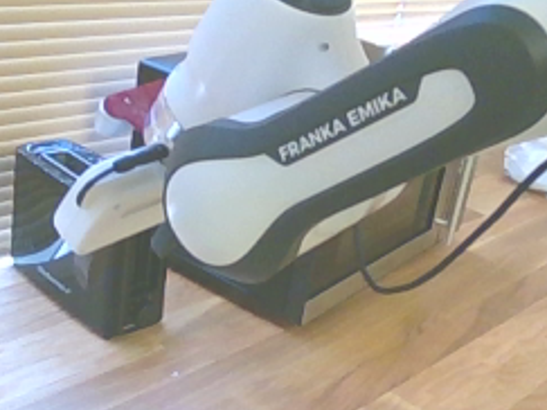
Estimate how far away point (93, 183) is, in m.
0.629
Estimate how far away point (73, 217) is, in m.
0.662
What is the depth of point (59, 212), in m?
0.671
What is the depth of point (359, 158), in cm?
46.5
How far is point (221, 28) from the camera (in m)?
0.579
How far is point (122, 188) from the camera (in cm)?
64.4
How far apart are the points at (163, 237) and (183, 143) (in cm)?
30.0
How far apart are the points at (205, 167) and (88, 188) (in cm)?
14.6
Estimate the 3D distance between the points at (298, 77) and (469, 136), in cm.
17.9
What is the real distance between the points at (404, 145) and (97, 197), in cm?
27.3
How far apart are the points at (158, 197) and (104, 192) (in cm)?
6.3
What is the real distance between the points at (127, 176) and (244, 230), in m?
0.169
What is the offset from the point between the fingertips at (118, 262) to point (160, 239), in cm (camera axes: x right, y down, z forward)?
3.7, -2.0, 1.3
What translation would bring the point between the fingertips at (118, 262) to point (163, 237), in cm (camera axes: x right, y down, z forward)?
4.0, -2.3, 1.0
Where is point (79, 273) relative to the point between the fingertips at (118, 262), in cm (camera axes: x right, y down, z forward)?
-2.5, 0.8, -4.4
